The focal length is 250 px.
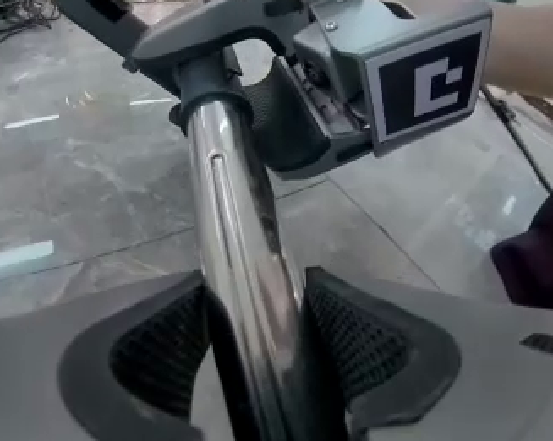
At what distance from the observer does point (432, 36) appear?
65 millimetres

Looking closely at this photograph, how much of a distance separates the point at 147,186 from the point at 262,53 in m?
0.536

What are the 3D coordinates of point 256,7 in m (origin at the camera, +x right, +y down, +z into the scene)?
(-0.010, -0.110, 0.103)

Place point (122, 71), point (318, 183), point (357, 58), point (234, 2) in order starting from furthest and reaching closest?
point (122, 71)
point (318, 183)
point (234, 2)
point (357, 58)

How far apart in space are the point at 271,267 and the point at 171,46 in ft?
0.428

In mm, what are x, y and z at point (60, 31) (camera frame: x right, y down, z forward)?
(-635, -505, 454)

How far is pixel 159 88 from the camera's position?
355 millimetres

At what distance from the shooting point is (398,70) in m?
0.077

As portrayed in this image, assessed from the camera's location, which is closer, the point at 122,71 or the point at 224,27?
the point at 224,27

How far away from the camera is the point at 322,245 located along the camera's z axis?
245mm

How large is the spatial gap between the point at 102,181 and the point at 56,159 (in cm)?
7.1

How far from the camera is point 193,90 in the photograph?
0.422ft

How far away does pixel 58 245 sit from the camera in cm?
17.7

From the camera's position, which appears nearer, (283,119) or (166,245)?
(283,119)

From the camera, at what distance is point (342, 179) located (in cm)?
31.1

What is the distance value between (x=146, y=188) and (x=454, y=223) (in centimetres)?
36.8

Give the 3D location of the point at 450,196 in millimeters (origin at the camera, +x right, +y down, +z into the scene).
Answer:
(254, -23, 341)

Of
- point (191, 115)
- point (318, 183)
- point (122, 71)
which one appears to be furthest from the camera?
point (122, 71)

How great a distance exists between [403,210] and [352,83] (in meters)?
0.242

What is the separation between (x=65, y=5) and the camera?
9.7 centimetres

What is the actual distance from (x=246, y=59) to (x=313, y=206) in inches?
17.70

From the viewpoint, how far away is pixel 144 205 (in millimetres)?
224
